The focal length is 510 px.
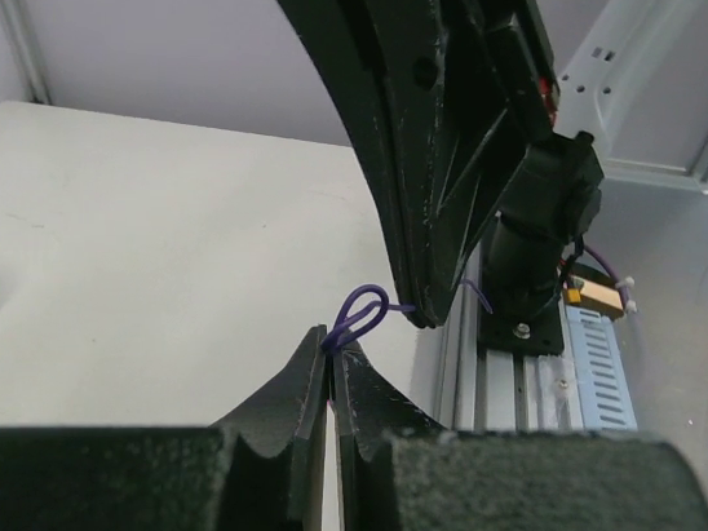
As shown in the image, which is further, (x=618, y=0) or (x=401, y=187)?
(x=618, y=0)

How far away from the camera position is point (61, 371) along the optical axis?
37.5cm

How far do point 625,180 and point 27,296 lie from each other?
2.310 ft

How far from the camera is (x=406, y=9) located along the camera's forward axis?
145 millimetres

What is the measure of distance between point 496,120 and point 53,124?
744 mm

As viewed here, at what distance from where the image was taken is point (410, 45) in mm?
150

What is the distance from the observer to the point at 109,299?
44.1 cm

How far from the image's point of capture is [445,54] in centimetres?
15.1

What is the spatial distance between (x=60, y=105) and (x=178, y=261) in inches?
22.28

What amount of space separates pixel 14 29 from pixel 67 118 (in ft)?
0.596

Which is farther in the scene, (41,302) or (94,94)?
(94,94)

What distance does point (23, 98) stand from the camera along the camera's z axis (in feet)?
2.677

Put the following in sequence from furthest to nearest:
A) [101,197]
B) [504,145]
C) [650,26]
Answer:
[101,197] > [650,26] > [504,145]

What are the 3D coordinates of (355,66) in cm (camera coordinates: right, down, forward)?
(0.0, -6.3, 16.1)

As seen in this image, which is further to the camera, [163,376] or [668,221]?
[668,221]

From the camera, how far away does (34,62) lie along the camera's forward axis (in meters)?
0.808

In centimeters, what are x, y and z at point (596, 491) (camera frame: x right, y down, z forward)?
(1.5, 1.4, 3.1)

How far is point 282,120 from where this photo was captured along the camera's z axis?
77.7 centimetres

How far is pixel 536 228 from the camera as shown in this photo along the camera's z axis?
0.413 meters

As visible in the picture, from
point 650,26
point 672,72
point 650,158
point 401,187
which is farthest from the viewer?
point 650,158

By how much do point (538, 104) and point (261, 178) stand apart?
0.483 metres

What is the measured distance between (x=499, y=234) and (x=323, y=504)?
1.281 feet

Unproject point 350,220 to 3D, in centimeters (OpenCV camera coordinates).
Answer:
(-0.4, -5.0, 56.3)
